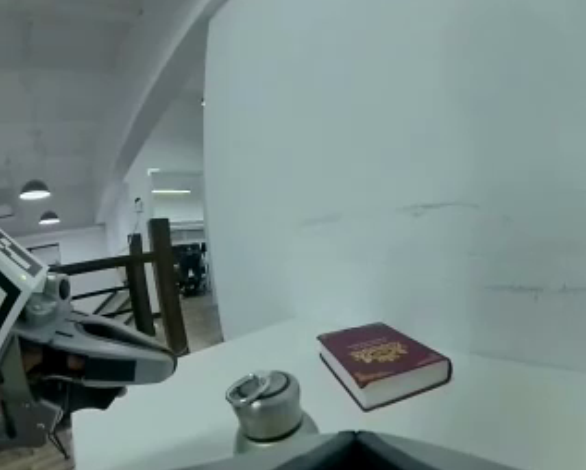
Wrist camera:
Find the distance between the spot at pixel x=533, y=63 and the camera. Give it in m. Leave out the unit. 0.349
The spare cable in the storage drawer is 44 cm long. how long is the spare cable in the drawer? 44 cm
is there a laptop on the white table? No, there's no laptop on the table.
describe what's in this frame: A white table by a white wall holds a dark red book with gold decoration and a metal bottle with a ring on its lid, with part of a gripper at the left and a railing and hanging lamps in the background.
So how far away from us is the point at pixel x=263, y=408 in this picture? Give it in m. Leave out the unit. 0.169
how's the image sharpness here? a bit soft and blurry
